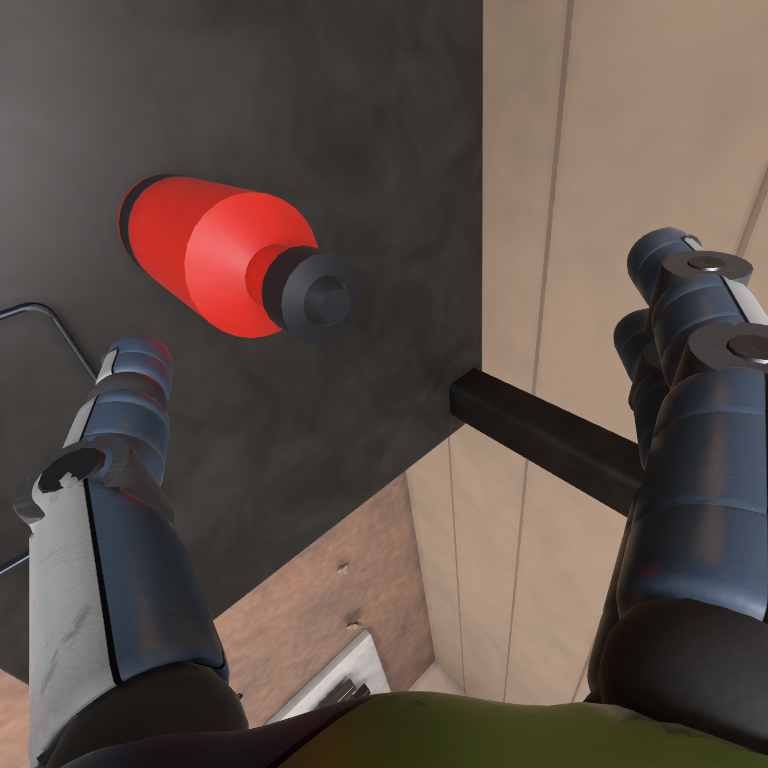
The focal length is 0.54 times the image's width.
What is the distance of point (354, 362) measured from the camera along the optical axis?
0.383 metres

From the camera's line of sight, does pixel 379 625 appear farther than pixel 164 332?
Yes

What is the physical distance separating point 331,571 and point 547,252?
1646mm

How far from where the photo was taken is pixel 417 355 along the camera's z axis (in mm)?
437

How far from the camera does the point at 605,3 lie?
62.9 cm

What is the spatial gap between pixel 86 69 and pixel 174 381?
0.167 metres

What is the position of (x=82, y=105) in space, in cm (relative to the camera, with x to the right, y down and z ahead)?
(-14.2, -13.1, 20.3)

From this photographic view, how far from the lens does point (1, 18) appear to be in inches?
6.96

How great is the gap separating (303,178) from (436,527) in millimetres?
1968

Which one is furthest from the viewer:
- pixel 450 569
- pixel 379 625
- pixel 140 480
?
pixel 379 625

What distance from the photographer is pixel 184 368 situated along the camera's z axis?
285mm

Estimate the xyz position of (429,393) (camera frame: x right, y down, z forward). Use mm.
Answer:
(50, 11, 477)

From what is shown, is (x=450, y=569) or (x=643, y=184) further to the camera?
(x=450, y=569)

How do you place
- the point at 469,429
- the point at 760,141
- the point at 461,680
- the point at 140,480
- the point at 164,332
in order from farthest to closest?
the point at 461,680, the point at 469,429, the point at 760,141, the point at 164,332, the point at 140,480

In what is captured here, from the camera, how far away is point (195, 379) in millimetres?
293

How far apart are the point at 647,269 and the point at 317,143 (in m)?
0.248

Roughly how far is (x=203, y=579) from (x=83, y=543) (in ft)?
1.159

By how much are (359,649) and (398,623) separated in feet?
1.298

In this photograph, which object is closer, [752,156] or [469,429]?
[752,156]

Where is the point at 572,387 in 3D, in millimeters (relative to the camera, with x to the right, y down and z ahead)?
(447, 8, 1018)

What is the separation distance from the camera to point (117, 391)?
3.96 inches

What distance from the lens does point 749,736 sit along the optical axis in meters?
0.032

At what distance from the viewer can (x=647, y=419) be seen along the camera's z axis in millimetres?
94
